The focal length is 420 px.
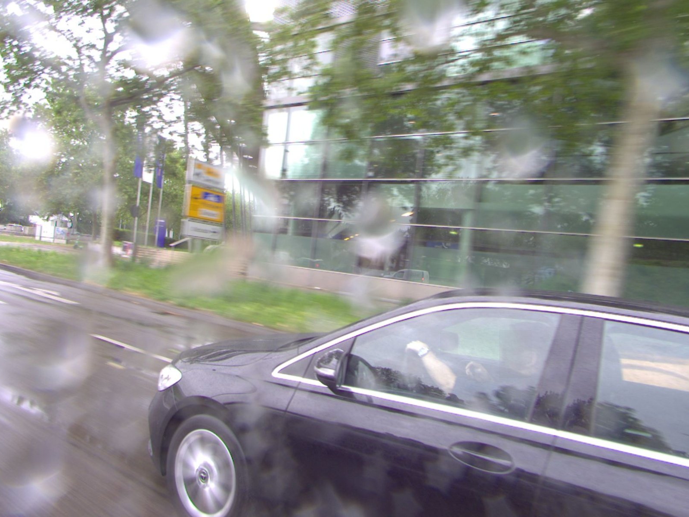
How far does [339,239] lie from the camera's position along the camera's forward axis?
74.9m

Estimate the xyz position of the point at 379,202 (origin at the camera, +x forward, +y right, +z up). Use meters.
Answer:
(28.45, 2.27, 3.58)

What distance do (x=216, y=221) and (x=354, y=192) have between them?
19.5 metres

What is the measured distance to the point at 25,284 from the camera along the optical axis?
1161 cm

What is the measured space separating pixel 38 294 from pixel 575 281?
16.9 metres

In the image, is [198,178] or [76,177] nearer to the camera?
[198,178]

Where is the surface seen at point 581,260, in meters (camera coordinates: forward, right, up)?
(15.93, 8.68, -0.07)

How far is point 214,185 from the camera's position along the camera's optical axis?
13.2 metres

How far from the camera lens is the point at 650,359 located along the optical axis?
1.52 m

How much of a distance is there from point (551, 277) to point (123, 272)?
15.9m

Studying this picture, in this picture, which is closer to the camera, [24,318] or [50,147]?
[24,318]

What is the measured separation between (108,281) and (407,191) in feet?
64.4

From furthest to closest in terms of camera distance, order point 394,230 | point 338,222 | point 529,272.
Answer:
point 394,230, point 338,222, point 529,272

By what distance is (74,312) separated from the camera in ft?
27.5

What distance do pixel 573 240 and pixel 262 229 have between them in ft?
37.5

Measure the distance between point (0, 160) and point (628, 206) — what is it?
88.5m

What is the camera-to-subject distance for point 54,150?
3961cm

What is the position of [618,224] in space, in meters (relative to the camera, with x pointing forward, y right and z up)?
(7.46, 4.68, 0.56)

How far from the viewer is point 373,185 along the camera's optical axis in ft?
92.1

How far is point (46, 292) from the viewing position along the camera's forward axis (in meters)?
10.5

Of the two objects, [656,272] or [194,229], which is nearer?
[194,229]

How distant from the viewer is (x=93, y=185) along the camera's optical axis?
39.9 meters

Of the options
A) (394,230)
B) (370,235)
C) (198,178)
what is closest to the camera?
(198,178)
